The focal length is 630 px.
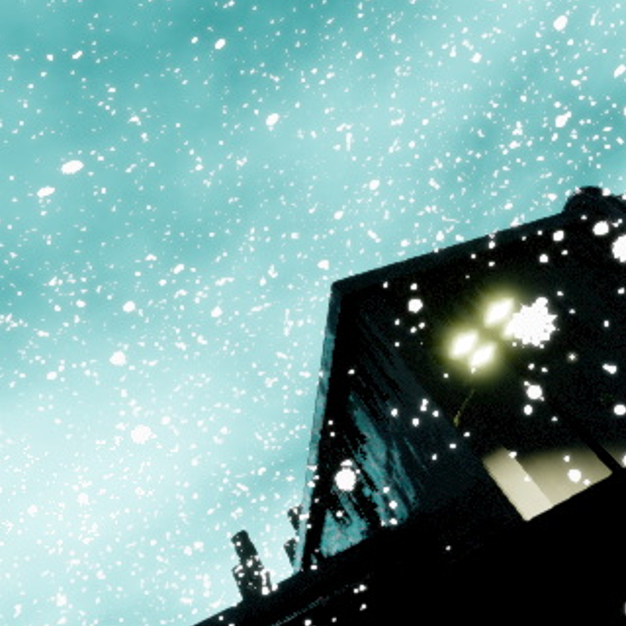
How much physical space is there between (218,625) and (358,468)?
816 cm

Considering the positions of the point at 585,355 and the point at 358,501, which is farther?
the point at 358,501

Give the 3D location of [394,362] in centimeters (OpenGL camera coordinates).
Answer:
(276, -162, -2111)

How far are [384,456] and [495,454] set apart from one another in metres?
7.48

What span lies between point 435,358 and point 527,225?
26.3ft

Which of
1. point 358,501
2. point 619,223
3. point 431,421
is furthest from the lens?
point 358,501

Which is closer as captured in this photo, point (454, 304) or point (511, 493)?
point (511, 493)

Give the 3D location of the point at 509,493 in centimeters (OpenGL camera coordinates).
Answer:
(540, -489, -1751)

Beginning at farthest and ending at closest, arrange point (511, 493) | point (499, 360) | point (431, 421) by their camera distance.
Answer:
point (499, 360), point (431, 421), point (511, 493)

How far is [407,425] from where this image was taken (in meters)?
22.6

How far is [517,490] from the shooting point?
1761cm

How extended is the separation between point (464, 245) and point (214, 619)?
658 inches

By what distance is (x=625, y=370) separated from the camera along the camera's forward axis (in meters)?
21.7

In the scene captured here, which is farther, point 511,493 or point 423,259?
point 423,259

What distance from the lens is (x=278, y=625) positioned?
76.5 ft

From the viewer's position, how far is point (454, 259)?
23.6 meters

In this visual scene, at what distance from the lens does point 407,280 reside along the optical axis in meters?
23.0

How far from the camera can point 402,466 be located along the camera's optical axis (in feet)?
78.9

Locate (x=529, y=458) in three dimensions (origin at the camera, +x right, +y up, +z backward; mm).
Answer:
(6449, -4270, -18933)

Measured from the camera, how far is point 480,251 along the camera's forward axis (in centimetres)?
2401

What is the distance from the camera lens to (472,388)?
20.6 metres

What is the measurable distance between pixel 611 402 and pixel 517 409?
315cm

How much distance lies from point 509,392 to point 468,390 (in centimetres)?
136
